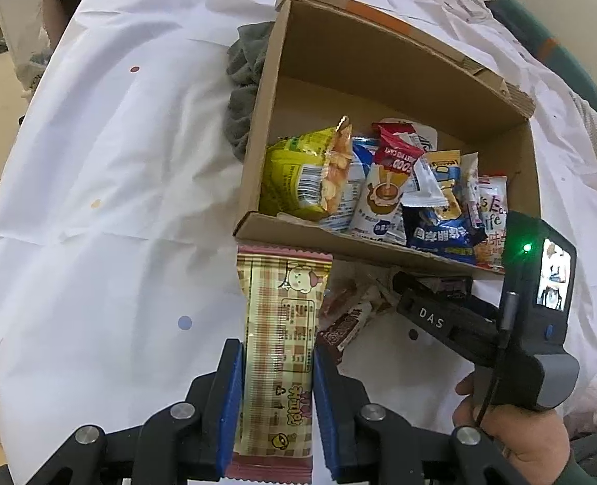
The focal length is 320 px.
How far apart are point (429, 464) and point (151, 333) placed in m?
0.200

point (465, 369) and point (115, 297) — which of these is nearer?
point (115, 297)

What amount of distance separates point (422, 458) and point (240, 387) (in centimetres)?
6.5

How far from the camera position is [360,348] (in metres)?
0.250

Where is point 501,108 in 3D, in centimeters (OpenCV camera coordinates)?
(22.0, -14.8, 27.2)

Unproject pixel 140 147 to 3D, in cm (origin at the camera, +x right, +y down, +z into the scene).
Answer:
(-14.4, -9.1, 26.3)

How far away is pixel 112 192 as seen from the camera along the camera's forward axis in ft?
0.786

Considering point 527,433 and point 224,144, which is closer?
point 527,433

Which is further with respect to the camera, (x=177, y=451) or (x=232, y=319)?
(x=232, y=319)

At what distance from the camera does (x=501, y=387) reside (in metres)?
0.148

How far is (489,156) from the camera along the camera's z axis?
0.334 meters

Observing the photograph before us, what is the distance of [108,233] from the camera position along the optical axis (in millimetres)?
221

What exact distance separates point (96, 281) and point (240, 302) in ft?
0.370

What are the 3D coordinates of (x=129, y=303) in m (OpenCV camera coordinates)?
(-0.123, 0.043, 0.206)

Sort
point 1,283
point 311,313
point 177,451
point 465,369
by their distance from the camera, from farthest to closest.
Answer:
point 465,369 > point 1,283 > point 311,313 > point 177,451

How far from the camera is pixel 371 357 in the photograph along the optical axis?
25.0 cm

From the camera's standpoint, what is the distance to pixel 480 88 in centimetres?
25.5

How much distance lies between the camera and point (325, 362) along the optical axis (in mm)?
104

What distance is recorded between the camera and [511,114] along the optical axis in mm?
274

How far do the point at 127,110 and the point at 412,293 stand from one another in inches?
12.31

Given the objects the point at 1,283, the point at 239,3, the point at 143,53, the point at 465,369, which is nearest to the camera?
the point at 1,283

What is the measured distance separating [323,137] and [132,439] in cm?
21.1

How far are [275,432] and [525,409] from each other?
0.145 metres
